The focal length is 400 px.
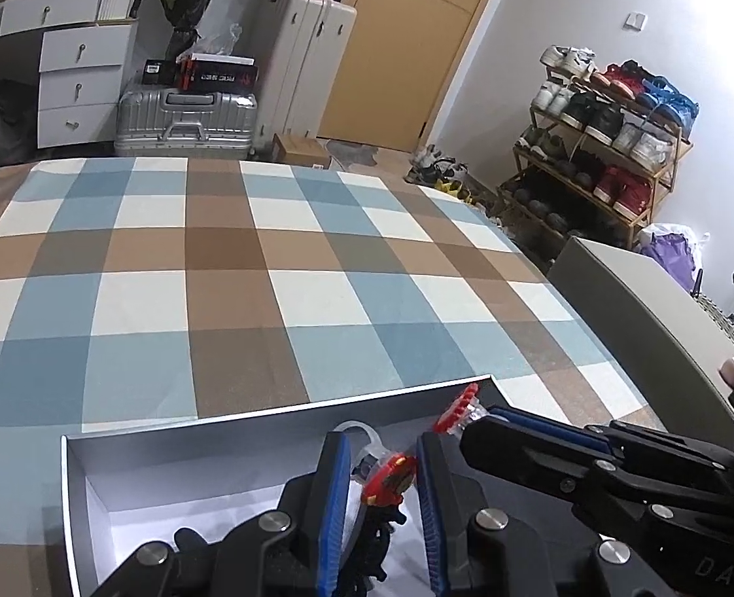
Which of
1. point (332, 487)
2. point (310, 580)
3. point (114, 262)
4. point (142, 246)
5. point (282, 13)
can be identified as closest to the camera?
point (310, 580)

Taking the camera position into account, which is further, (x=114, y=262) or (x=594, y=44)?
(x=594, y=44)

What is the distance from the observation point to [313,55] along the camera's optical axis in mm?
1349

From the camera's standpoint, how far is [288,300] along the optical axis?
0.936 ft

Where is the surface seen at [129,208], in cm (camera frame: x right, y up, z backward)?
(-21.7, 8.8, -31.8)

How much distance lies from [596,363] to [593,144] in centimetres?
142.7

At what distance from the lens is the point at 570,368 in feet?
1.101

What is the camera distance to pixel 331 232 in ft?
1.261

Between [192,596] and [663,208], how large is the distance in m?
1.756

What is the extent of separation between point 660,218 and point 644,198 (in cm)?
18.4

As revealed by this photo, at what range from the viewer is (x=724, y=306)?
1049mm

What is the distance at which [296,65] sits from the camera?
1.348m

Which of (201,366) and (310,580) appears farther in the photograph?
(201,366)

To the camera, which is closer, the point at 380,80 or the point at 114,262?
the point at 114,262

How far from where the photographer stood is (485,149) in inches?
83.57

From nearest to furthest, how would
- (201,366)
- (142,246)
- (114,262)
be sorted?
(201,366) → (114,262) → (142,246)

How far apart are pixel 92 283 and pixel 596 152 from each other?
67.18 inches

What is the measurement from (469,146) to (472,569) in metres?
2.433

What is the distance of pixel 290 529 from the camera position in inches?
2.80

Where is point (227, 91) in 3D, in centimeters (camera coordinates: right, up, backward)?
(-46.0, 69.8, -115.8)

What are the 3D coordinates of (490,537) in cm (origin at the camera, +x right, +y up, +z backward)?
(2.4, -4.6, -6.6)

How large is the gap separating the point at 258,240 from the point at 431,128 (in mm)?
2338

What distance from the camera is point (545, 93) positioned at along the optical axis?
1.401m
